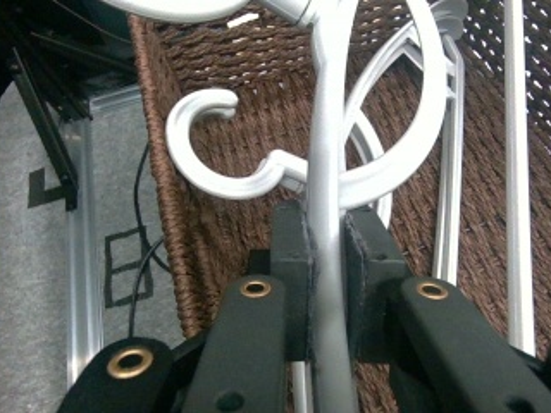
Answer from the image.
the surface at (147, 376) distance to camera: 5.5 centimeters.
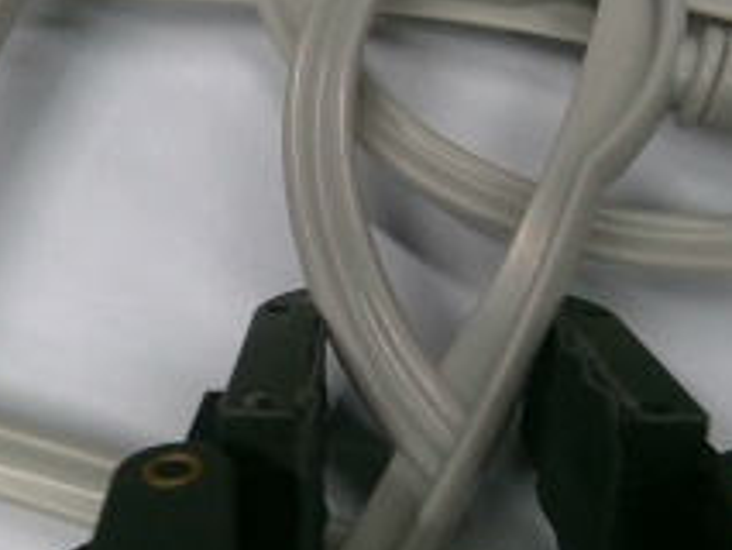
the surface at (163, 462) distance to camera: 6.6 centimeters.
